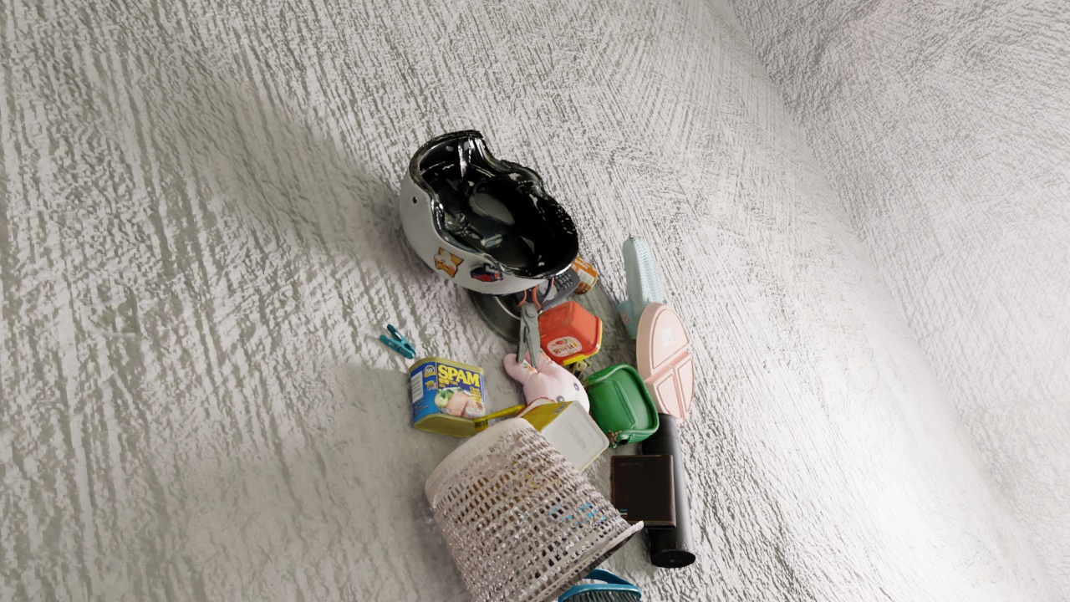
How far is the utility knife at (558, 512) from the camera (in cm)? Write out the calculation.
Edges: (510, 512), (606, 512)
Real span parallel to the image plane ≈ 13.4 cm
Span in the image = 606 - 510 = 96 px
Focal length ≈ 770 px
Distance from the camera = focal length * real span / span in the image = 770 * 13.4 / 96 = 107.5 cm
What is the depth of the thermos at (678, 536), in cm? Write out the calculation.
Edges: (659, 413), (679, 567)
Real span parallel to the image plane ≈ 24.8 cm
Span in the image = sqrt((679 - 659)^2 + (567 - 413)^2) = 155 px
Distance from the camera = focal length * real span / span in the image = 770 * 24.8 / 155 = 123.2 cm
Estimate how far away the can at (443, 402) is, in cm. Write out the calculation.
Edges: (447, 359), (447, 435)
Real span parallel to the image plane ≈ 10.0 cm
Span in the image = 435 - 359 = 76 px
Distance from the camera = focal length * real span / span in the image = 770 * 10.0 / 76 = 101.3 cm
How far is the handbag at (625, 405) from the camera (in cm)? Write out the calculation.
Edges: (604, 368), (640, 441)
Real span parallel to the image plane ≈ 13.1 cm
Span in the image = sqrt((640 - 604)^2 + (441 - 368)^2) = 81 px
Distance from the camera = focal length * real span / span in the image = 770 * 13.1 / 81 = 124.5 cm
